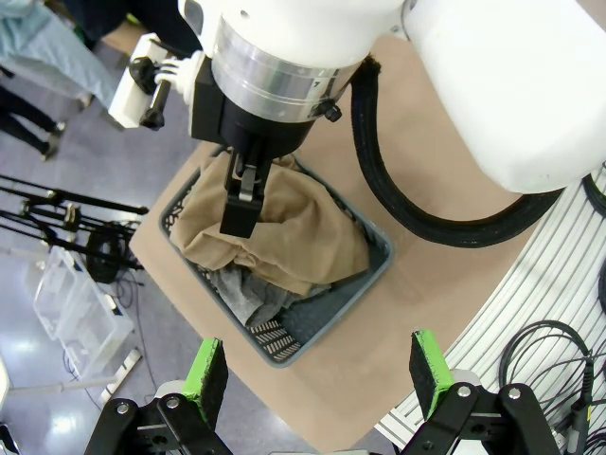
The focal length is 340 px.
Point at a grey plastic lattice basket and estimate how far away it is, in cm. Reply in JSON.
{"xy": [280, 340], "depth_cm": 49.6}
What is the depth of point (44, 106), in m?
2.404
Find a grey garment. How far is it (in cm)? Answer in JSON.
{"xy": [253, 299], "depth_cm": 45.2}
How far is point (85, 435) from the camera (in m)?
1.707
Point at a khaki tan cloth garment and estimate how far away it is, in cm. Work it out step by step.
Position in the image: (306, 244)
Opposite edges: (262, 277), (292, 169)
Apparent span = √((292 - 262)² + (277 - 169)²) = 112 px
Real span ≈ 14.3 cm
Distance from the camera = focal length × real span / apparent span = 340 × 14.3 / 112 = 43.4 cm
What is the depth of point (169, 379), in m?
1.574
